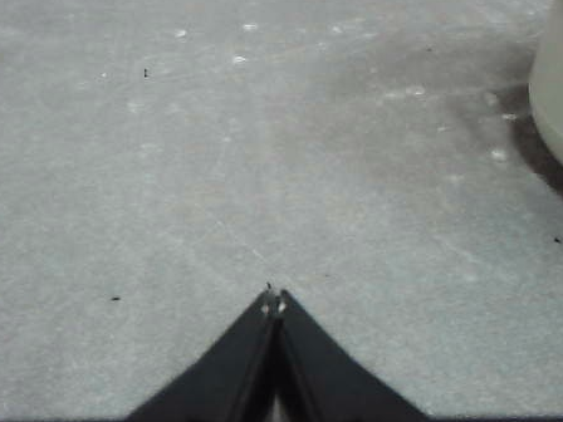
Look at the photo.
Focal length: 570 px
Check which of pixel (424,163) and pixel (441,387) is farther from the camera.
pixel (424,163)
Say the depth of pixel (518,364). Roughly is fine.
about 24cm
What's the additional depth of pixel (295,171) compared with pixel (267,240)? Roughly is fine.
about 5cm
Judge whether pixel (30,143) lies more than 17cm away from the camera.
yes
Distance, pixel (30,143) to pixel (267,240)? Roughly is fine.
about 19cm
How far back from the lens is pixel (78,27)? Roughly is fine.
about 54cm
